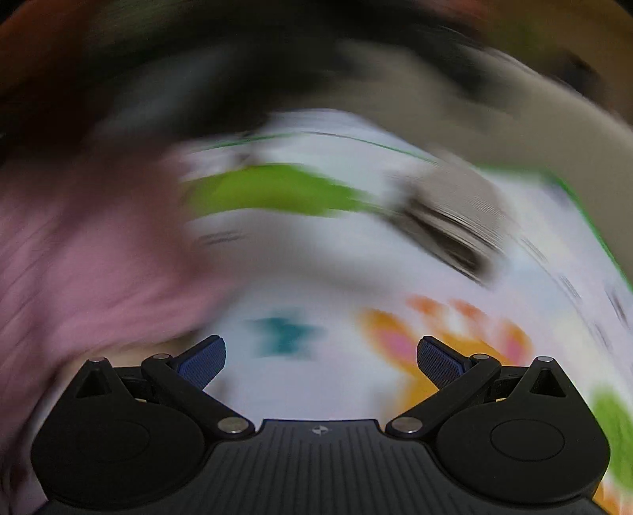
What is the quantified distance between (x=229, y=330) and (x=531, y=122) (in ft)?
2.418

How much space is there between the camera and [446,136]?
675 millimetres

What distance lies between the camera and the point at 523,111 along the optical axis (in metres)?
0.497

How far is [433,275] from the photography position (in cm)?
30.9

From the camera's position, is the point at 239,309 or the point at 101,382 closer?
the point at 101,382

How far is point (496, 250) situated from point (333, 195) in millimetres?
230

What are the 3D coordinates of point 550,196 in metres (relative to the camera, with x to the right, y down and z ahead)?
(0.517, -0.164, 0.495)

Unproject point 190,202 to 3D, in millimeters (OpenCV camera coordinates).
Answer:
(-146, -77, 310)

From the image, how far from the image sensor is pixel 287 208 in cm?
34.3

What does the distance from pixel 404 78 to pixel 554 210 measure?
0.548 metres

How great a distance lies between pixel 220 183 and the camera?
0.354 m

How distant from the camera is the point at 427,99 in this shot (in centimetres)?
67.8

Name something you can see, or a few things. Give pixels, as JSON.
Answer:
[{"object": "pink cloth", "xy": [79, 257]}]

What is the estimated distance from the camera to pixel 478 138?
1.998ft

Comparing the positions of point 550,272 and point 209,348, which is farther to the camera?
point 550,272

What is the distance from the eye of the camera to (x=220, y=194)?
13.13 inches

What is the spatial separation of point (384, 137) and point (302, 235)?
0.559m

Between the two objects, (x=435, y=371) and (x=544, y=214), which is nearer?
(x=435, y=371)
